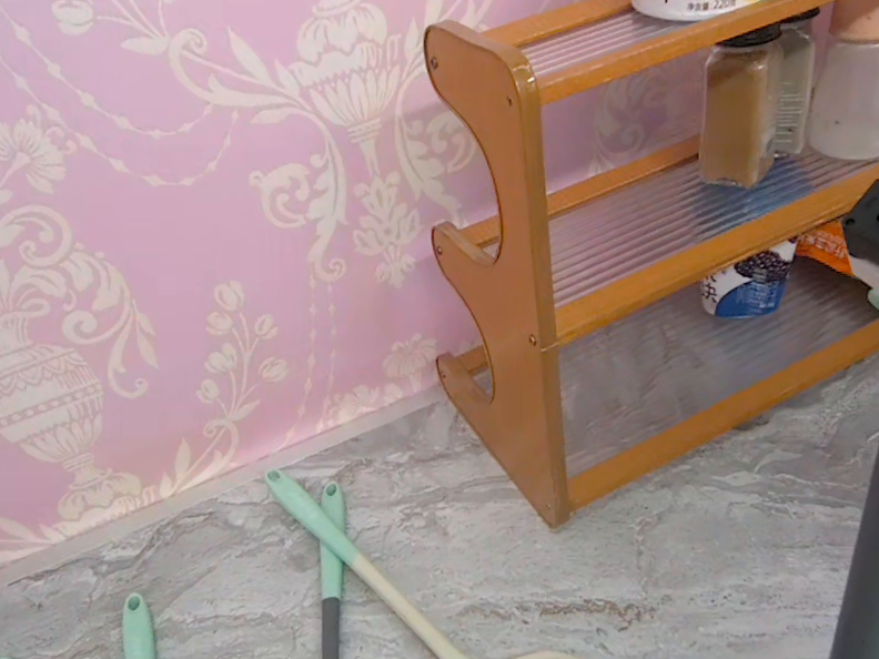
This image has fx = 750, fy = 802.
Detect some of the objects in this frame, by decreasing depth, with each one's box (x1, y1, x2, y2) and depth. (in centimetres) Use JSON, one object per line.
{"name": "clear plastic jar", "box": [771, 9, 819, 159], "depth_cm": 50.6}
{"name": "clear plastic jar", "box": [698, 24, 782, 187], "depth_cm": 49.0}

